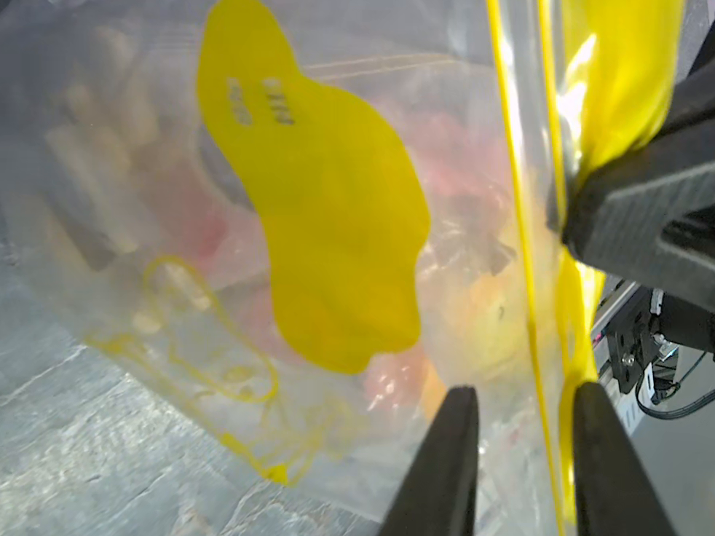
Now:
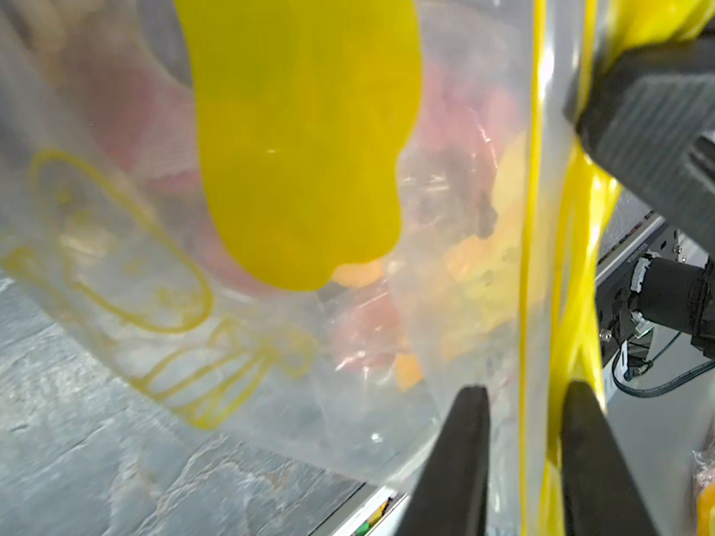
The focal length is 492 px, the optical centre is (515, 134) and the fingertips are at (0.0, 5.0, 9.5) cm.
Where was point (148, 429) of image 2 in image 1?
[202, 474]
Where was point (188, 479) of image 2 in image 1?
[239, 521]
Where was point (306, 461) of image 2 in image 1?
[343, 500]
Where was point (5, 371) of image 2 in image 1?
[80, 427]
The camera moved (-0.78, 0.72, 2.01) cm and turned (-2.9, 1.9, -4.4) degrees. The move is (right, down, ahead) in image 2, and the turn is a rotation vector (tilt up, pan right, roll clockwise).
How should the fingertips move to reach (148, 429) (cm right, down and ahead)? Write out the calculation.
In image 1: (202, 474)
Lens distortion: small
Without the rotation = (202, 474) rotated by (2.9, -1.9, 4.4) degrees = (165, 420)
Disparity in x = 165 - 148 = 17 px
Pixels from centre = 165 - 515 = -350 px
Depth = (focal length * move right - pixels from centre * move ahead) / disparity = (492 * (-0.78) - (-350) * 2.01) / 17 = (-383.76 - (-703.5)) / 17 = 319.74 / 17 = 18.8 cm
Right of the camera ≈ -14.1 cm
Down from the camera ≈ 10.6 cm
From the fingertips = (right, down, depth) - fingertips = (-14.1, 10.6, 18.8) - (0.0, 5.0, 9.5) = (-14.1, 5.6, 9.3) cm
Between the fingers? no
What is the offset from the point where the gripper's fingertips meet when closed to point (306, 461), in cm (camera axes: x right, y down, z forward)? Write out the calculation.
In image 1: (343, 500)
Lens distortion: small
Without the rotation = (343, 500) rotated by (2.9, -1.9, 4.4) degrees = (305, 453)
Disparity in y = 453 - 461 = -8 px, too small to triangulate
Depth ≈ 22.7 cm
Right of the camera ≈ -9.7 cm
Down from the camera ≈ 14.1 cm
From the fingertips = (right, down, depth) - fingertips = (-9.7, 14.1, 22.7) - (0.0, 5.0, 9.5) = (-9.7, 9.1, 13.2) cm
Between the fingers? no
